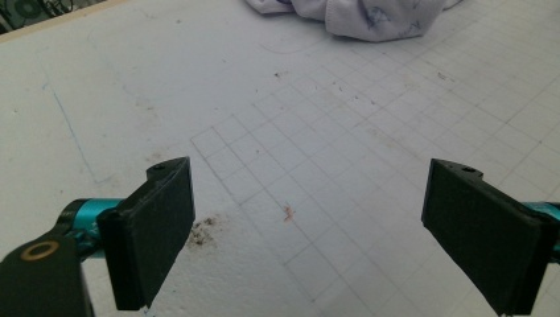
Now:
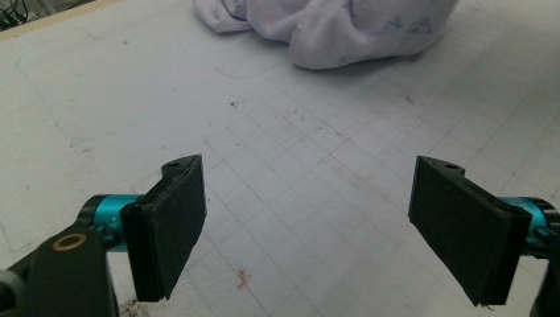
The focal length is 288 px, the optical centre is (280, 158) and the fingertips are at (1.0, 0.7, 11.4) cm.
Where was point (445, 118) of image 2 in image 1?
[474, 92]
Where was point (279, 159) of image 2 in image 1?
[319, 121]
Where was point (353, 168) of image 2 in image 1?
[386, 131]
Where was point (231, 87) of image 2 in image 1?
[275, 61]
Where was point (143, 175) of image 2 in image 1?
[199, 129]
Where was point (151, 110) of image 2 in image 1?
[204, 77]
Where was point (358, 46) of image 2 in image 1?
[384, 27]
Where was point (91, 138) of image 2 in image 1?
[154, 98]
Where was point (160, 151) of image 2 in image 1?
[213, 110]
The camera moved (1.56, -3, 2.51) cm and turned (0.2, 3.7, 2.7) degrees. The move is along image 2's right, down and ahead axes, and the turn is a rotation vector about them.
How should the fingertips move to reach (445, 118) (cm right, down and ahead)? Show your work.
Match in image 1: (474, 92)
Lens distortion: small
Corrected for the turn = (474, 92) rotated by (-0.2, -3.7, -2.7) degrees = (445, 87)
Shift in y = 87 - 118 = -31 px
Pixels from centre = 87 - 158 = -71 px
Depth = (focal length * move down - pixels from centre * move ahead) / shift = (288 * (-3) - (-71) * 2.51) / (-31) = (-864 - (-178.21)) / (-31) = -685.79 / (-31) = 22.1 cm
Right of the camera = (x - centre x) * depth / focal length = (445 - 280) * 22.1 / 288 = 12.7 cm
Down from the camera = (y - centre y) * depth / focal length = (118 - 158) * 22.1 / 288 = -3.1 cm
Offset = (right, down, depth) - fingertips = (12.7, -3.1, 22.1) - (1.0, 0.7, 11.4) = (11.7, -3.8, 10.7) cm
Between the fingers? no
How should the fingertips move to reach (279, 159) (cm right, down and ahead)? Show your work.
Match in image 1: (319, 121)
Lens distortion: small
Corrected for the turn = (319, 121) rotated by (-0.2, -3.7, -2.7) degrees = (298, 121)
Shift in y = 121 - 159 = -38 px
Pixels from centre = 121 - 158 = -37 px
Depth = (focal length * move down - pixels from centre * move ahead) / shift = (288 * (-3) - (-37) * 2.51) / (-38) = (-864 - (-92.87)) / (-38) = -771.13 / (-38) = 20.3 cm
Right of the camera = (x - centre x) * depth / focal length = (279 - 280) * 20.3 / 288 = -0.1 cm
Down from the camera = (y - centre y) * depth / focal length = (159 - 158) * 20.3 / 288 = 0.1 cm
Offset = (right, down, depth) - fingertips = (-0.1, 0.1, 20.3) - (1.0, 0.7, 11.4) = (-1.1, -0.6, 8.9) cm
Between the fingers? no
